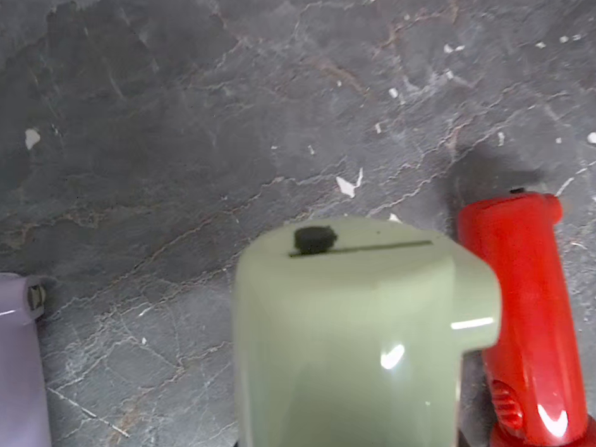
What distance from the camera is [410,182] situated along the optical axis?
17.7 cm

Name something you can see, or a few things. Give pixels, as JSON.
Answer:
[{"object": "pale green flashlight", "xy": [342, 381]}]

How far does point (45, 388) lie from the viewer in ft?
0.50

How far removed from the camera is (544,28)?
18.5 cm

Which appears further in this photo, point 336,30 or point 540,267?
point 336,30

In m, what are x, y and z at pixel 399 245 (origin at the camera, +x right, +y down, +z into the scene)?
(0.016, 0.003, 0.065)

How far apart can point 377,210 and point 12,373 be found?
132 mm

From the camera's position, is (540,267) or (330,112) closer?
(540,267)

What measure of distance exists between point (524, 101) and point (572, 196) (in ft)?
0.16

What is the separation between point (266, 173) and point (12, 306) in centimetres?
8.9

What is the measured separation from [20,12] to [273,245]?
14.7 cm

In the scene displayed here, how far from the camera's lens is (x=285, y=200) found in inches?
6.71

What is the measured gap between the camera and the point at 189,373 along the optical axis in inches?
6.58

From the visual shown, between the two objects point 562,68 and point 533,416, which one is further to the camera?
point 562,68

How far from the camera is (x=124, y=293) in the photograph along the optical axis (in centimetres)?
16.4

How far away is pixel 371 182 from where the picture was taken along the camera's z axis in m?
0.17

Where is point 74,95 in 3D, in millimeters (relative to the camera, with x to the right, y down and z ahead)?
(-77, -43, 160)

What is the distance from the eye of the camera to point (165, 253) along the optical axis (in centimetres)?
16.5
